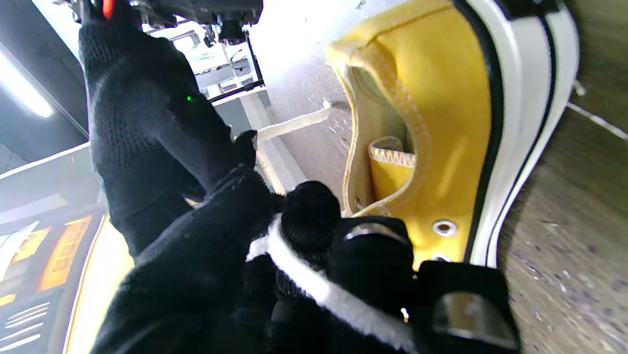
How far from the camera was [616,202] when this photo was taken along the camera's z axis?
0.092 meters

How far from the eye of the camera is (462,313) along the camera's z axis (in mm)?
57

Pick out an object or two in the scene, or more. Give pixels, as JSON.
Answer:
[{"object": "white lace", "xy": [317, 288]}]

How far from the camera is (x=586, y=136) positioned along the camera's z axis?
94mm

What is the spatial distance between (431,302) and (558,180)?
0.280 feet

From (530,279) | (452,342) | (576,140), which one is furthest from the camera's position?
(530,279)

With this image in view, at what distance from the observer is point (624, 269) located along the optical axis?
0.096 meters

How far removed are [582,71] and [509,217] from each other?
0.072 meters

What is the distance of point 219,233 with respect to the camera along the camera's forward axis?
73mm

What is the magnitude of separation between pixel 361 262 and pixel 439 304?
18mm

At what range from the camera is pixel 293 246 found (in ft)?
0.284

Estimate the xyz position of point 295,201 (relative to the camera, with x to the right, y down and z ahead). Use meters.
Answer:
(-0.006, 0.008, 0.096)

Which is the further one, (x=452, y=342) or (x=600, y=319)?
(x=600, y=319)

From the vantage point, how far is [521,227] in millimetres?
133

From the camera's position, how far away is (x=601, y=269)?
0.338 ft

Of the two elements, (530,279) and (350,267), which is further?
(530,279)

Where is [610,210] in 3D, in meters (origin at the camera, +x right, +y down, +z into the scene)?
(0.100, 0.011, 0.095)

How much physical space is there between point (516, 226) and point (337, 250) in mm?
112
